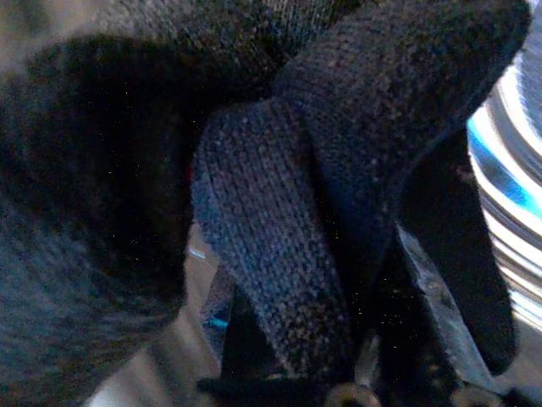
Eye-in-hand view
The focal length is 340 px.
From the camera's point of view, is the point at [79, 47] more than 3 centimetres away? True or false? true
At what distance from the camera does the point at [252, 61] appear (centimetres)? 5.3 centimetres
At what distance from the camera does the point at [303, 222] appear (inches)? 1.9 inches
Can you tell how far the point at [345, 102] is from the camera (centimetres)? 4.7 centimetres
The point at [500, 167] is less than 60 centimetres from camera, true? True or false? true
